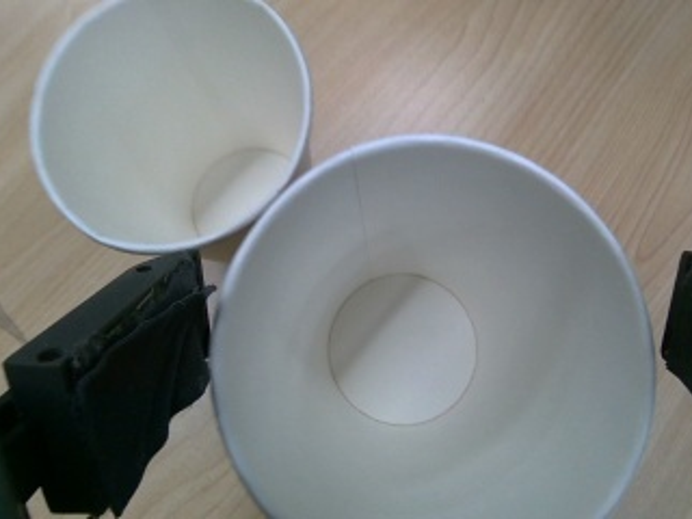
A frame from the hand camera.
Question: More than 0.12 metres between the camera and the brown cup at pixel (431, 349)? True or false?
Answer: true

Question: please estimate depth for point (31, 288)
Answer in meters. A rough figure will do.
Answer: 0.21 metres

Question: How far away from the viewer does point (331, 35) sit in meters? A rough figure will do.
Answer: 0.23 metres

